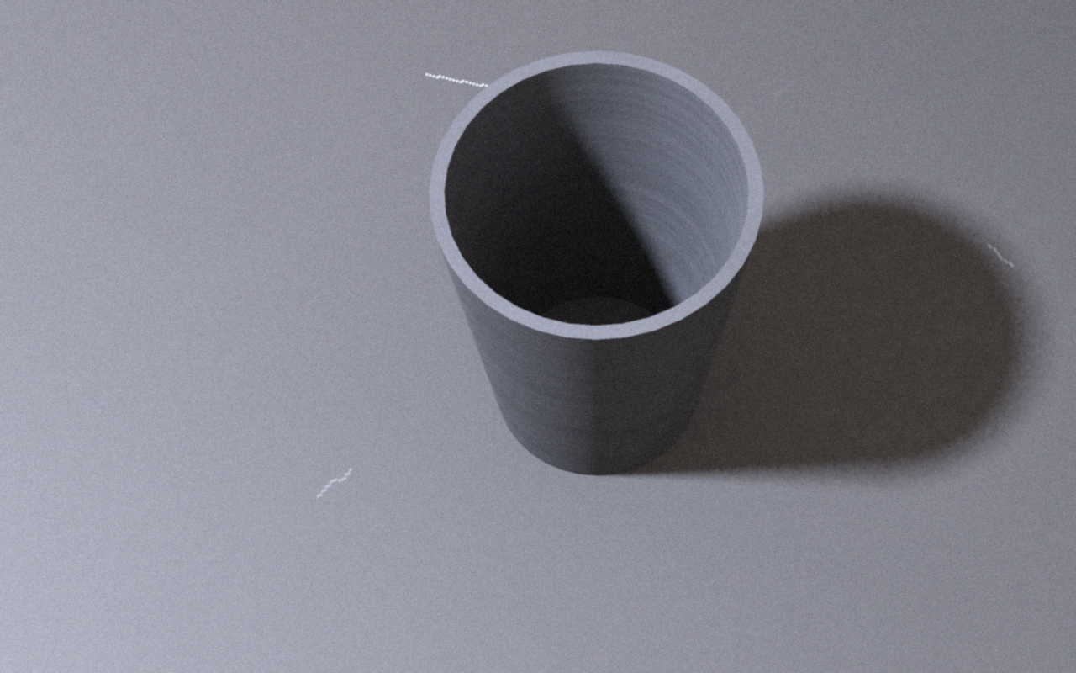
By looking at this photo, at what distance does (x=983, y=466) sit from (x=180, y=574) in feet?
0.595

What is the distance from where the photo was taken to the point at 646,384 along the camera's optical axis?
517 mm

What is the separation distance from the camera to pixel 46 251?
600 mm

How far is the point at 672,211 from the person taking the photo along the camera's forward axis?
1.800 feet

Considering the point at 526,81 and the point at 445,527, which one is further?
the point at 445,527

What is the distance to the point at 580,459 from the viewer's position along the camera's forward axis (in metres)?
0.559

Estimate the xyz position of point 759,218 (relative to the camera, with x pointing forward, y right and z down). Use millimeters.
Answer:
(499, 44, -23)

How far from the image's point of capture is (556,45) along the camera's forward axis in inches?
24.52

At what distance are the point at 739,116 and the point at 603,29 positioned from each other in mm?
42

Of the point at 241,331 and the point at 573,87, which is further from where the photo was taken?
the point at 241,331

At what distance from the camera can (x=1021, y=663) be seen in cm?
54.6

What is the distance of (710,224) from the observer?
0.536 metres

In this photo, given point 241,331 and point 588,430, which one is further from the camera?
point 241,331

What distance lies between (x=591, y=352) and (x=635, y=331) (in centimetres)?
1.1

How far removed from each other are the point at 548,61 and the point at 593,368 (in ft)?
0.213

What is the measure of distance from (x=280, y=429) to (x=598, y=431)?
0.264ft

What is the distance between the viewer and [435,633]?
55.3cm

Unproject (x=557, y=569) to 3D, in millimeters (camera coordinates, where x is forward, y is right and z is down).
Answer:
(559, 4, 52)

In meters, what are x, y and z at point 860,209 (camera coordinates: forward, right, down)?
(0.599, 0.077, -0.030)

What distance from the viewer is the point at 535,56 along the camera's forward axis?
622 mm
